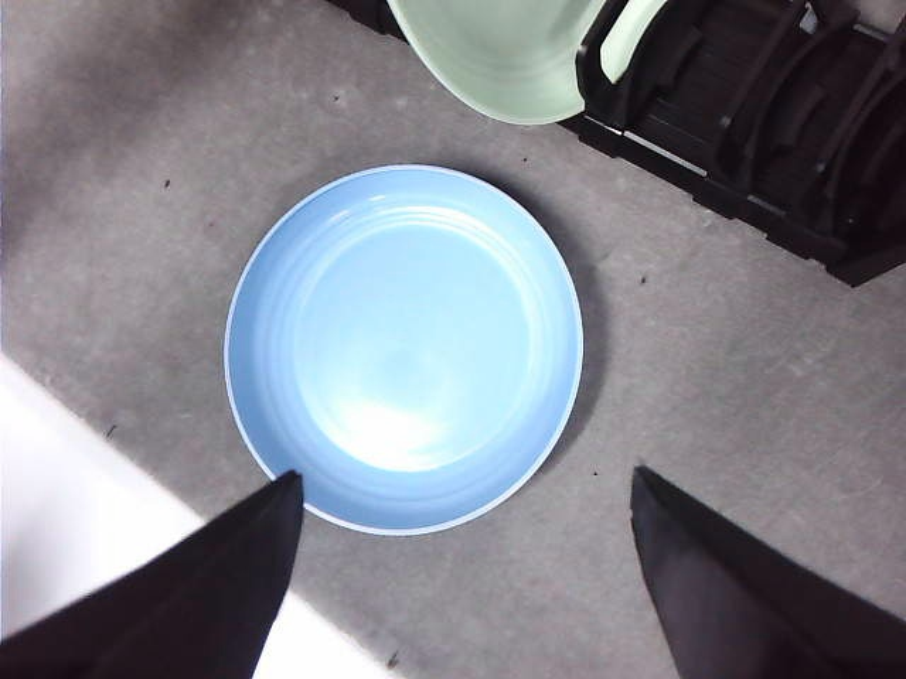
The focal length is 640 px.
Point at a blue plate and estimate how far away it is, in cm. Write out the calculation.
Pixel: (404, 345)
Edge pixels: (403, 166), (403, 534)
Size in the image = 534 - 166 = 368 px
Physical size ~ 19.7 cm
Distance from the camera = focal length * physical size / size in the image = 640 * 19.7 / 368 = 34.3 cm
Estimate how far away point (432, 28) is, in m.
0.276
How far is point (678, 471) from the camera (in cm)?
33.3
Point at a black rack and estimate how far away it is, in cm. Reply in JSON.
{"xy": [759, 105], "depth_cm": 31.7}
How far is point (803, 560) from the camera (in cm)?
31.7
